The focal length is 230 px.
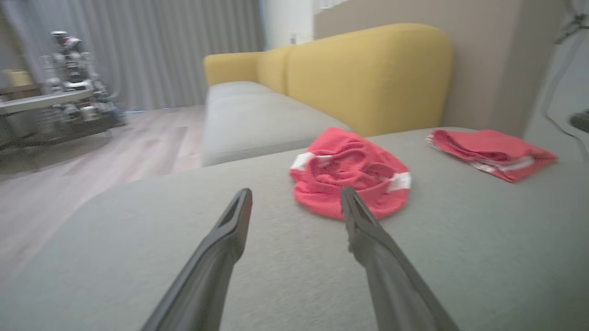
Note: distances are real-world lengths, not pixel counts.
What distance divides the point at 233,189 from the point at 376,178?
246 millimetres

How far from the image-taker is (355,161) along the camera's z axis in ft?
1.17

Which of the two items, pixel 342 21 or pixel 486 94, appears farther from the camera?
pixel 342 21

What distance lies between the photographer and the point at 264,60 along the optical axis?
2.31 metres

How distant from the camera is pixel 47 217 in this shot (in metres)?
1.04

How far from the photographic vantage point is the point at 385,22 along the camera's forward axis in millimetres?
1088

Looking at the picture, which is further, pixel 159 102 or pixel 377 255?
pixel 159 102

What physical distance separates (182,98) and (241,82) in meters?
1.58

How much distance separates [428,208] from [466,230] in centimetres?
5.4

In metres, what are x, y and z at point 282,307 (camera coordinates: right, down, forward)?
(-0.012, 0.133, 0.224)

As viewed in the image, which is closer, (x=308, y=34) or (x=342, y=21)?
(x=342, y=21)

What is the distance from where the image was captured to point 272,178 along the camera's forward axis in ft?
1.42

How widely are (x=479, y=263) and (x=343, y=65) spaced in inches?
34.45

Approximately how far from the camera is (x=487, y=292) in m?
0.24

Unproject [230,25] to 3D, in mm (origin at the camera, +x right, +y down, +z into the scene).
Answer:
(-965, -2262, 3333)

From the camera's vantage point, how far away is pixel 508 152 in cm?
40.7

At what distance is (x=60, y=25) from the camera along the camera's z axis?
272.8cm

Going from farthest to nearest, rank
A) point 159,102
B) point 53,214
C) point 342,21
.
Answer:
point 159,102 → point 342,21 → point 53,214

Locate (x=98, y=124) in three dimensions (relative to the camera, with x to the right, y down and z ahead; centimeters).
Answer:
(-210.9, -55.1, 233.9)

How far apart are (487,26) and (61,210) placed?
1.96 meters

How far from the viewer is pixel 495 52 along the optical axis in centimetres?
66.6

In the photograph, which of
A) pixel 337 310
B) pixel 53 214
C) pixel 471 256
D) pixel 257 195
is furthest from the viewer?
pixel 53 214

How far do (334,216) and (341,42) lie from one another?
0.93m
